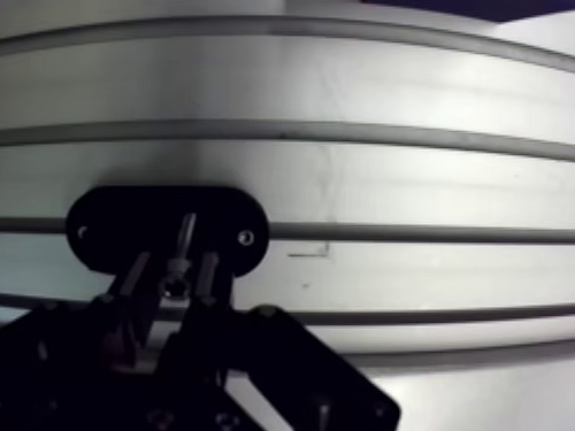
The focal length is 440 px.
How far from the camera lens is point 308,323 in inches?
9.51

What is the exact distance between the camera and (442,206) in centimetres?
21.8

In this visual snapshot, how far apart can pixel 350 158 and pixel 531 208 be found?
0.361 feet

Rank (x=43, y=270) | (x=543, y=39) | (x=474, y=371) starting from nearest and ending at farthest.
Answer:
(x=543, y=39) → (x=43, y=270) → (x=474, y=371)

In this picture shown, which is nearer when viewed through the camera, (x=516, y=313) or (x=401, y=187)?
(x=401, y=187)

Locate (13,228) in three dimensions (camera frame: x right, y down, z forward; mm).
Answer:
(-157, 6, 218)

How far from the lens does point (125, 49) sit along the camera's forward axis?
0.19 metres

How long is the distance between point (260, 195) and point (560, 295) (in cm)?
19.8

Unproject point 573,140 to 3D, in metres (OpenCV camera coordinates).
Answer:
(0.162, -0.043, 0.209)

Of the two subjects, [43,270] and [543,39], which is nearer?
[543,39]

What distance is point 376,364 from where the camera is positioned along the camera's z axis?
244 mm

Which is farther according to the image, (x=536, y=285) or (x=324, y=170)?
(x=536, y=285)

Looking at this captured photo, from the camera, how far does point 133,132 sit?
0.679 feet

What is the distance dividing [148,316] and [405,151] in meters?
0.14

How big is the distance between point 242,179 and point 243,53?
0.06 meters

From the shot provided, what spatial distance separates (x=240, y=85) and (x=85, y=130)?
83 mm

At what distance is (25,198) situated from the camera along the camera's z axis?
21.0 centimetres

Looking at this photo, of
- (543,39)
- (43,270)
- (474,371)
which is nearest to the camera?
(543,39)

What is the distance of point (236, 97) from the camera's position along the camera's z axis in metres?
0.20

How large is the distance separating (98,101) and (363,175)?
135mm

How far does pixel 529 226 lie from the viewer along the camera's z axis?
0.731ft

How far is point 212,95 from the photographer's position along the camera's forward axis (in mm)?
199

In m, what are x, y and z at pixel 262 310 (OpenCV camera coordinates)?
(-0.007, 0.028, 0.127)
